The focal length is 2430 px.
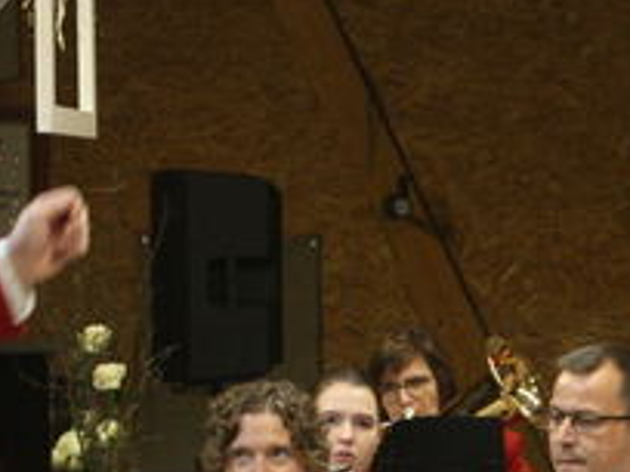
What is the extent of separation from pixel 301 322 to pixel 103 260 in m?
0.93

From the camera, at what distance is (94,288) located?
11.0m

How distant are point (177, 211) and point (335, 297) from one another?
2833mm

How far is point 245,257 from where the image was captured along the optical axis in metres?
8.43

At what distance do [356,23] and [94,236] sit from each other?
150 centimetres

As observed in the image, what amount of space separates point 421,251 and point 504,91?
84 centimetres

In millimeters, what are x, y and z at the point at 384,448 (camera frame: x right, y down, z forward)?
(193, 597, 6813)

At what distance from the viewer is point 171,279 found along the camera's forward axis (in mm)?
8313

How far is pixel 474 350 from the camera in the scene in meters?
10.7

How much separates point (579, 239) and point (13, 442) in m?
2.74

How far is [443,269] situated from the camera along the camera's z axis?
10.8 m

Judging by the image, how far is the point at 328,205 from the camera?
36.2 feet

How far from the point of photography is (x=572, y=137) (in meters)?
10.9

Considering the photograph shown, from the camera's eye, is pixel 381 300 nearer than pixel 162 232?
No

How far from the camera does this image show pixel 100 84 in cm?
1104

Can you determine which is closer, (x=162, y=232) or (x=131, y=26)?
(x=162, y=232)

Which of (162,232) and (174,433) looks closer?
(162,232)

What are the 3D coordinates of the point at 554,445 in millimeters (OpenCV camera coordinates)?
(506, 445, 5131)

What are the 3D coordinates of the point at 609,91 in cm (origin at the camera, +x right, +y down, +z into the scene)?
(132, -66, 1093)

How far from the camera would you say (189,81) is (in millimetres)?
11094

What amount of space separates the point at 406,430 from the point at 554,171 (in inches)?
171
